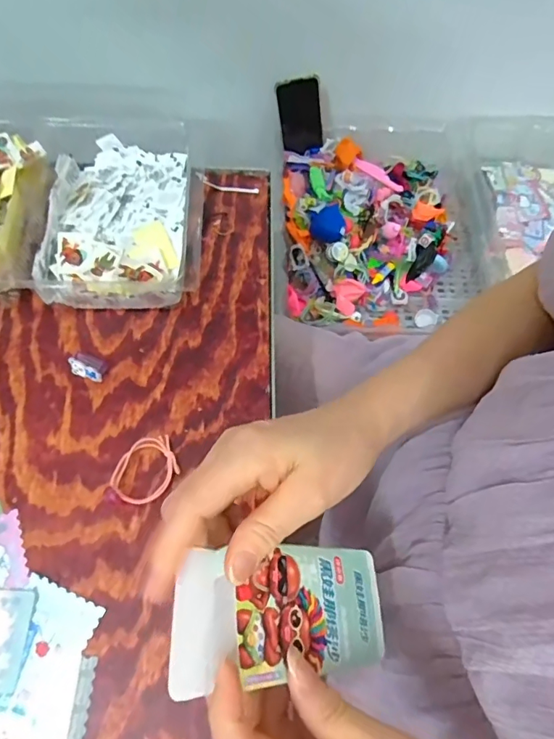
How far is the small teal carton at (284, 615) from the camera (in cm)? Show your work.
Edge pixels: (171, 622), (382, 622)
Physical size ≈ 11.7 cm
Size in the image = 382 − 171 = 211 px
Focal length ≈ 470 px
Distance from the camera = focal length × physical size ÷ size in the image = 470 × 11.7 ÷ 211 = 26.1 cm
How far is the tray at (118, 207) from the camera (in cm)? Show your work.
Edge pixels: (121, 129), (121, 308)
Physical size ≈ 17.9 cm
Size in the image = 308 − 129 = 179 px
Distance from the camera = focal length × physical size ÷ size in the image = 470 × 17.9 ÷ 179 = 47.0 cm
